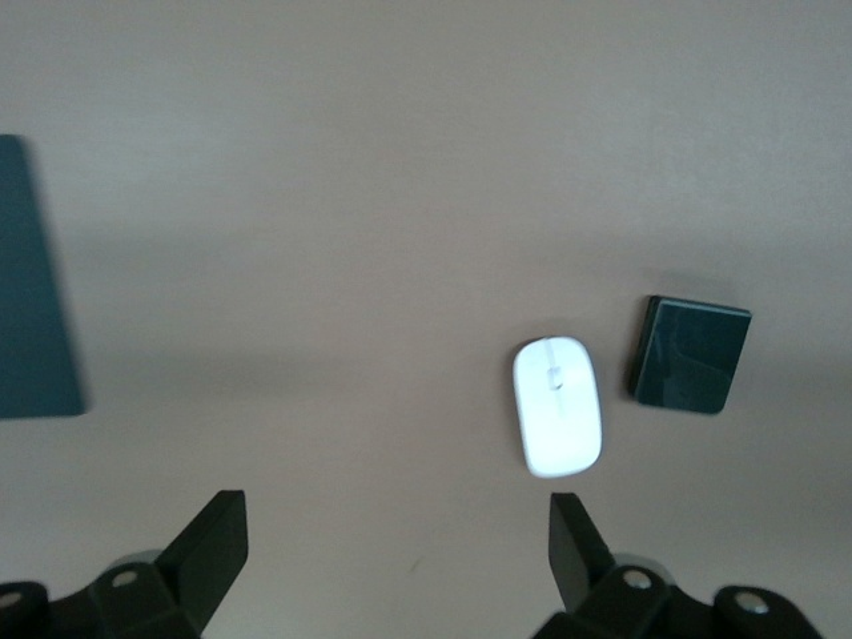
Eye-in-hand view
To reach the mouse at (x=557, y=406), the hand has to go right.
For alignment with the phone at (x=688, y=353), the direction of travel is right.
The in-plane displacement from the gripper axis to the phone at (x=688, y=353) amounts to 20.2 cm to the right and 2.2 cm up.
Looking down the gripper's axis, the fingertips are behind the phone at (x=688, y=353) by 22.0 cm.
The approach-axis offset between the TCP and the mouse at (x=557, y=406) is 21.2 cm.
